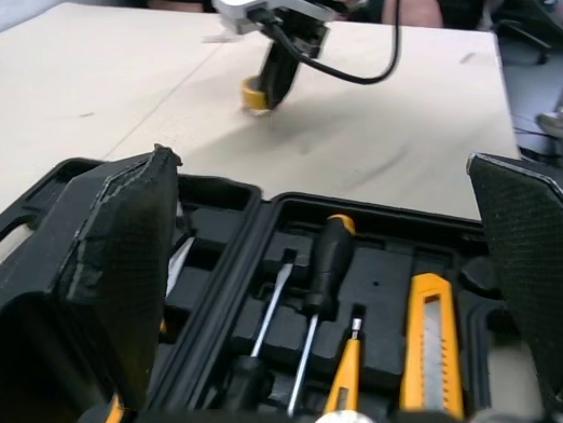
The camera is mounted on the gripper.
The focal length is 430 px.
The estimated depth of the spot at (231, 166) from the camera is 40 centimetres.
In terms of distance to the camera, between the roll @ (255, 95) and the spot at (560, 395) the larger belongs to the roll @ (255, 95).
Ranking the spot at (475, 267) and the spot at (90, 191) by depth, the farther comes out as the spot at (475, 267).
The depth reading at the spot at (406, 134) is 43 centimetres.
